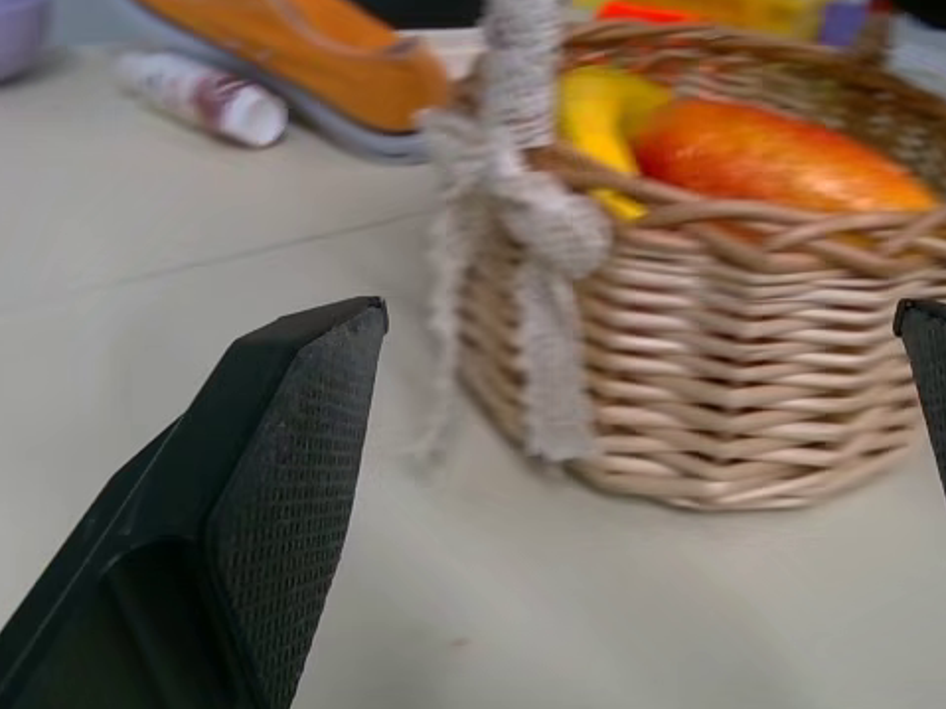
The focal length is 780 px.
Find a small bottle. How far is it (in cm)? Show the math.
Pixel: (196, 101)
Opposite edges: (189, 126), (212, 68)
Apparent size = √((212 − 189)² + (126 − 68)²) = 62 px
Physical size ≈ 3.8 cm
Depth = focal length × physical size ÷ apparent size = 780 × 3.8 ÷ 62 = 47.8 cm
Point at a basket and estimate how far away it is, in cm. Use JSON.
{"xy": [771, 326], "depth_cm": 20.2}
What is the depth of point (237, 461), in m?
0.06
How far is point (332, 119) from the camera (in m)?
0.45
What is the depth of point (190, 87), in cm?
45.6
